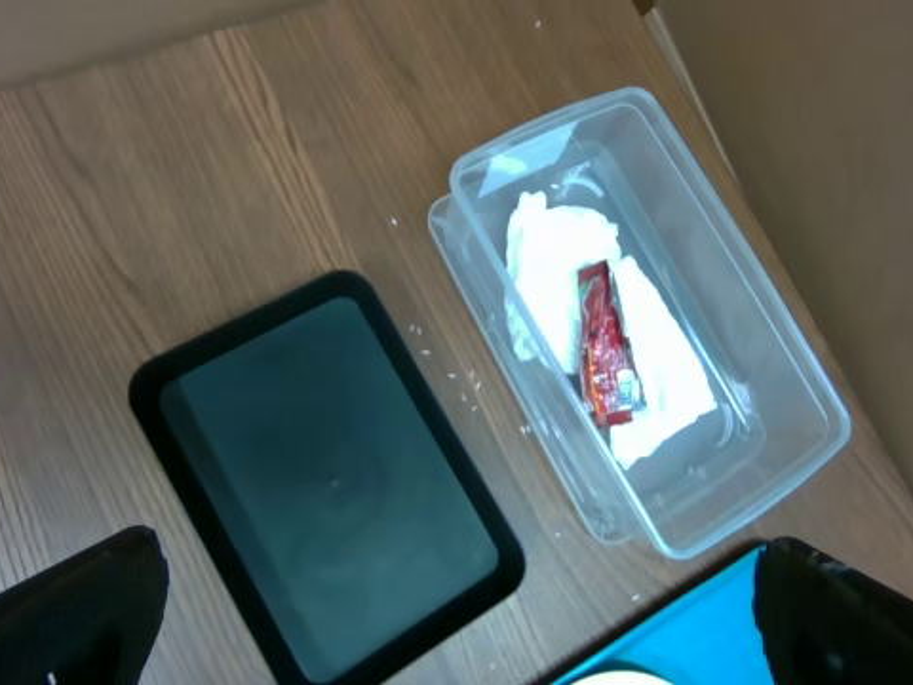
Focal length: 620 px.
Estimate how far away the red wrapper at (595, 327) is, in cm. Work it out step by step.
Actual size ≈ 12.8 cm
Edges: (580, 271), (620, 422)
Size in pixels = √((620 − 580)² + (422 − 271)²) = 156 px
Distance = focal length × actual size / size in pixels = 620 × 12.8 / 156 = 50.9 cm
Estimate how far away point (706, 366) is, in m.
0.548
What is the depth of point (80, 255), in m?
0.462
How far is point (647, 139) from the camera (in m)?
0.492
